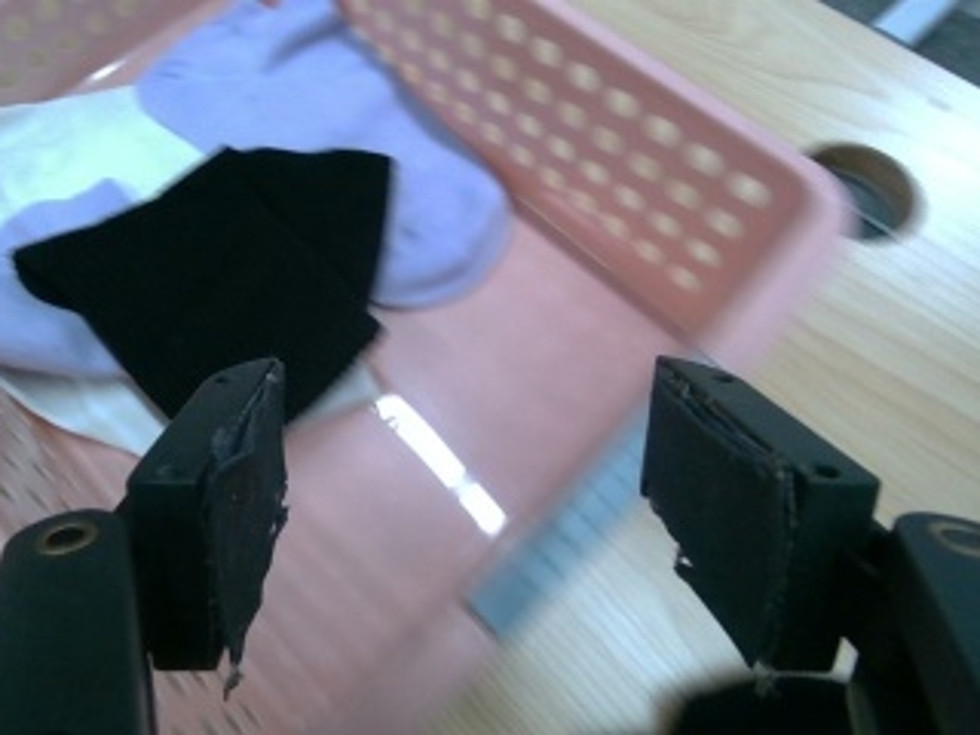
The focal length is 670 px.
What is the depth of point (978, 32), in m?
1.118
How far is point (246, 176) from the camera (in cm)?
25.1
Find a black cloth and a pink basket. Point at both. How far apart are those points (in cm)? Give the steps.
Black cloth: at (212, 283), depth ≈ 22.9 cm
Pink basket: at (678, 231), depth ≈ 21.5 cm
Gap across the image ≈ 15.6 cm
Depth gap = 22.9 − 21.5 = 1.4 cm
Total distance = √(gap across the image² + depth gap²) = √(15.6² + 1.4²) = 15.7 cm
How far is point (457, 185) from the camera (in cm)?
26.2
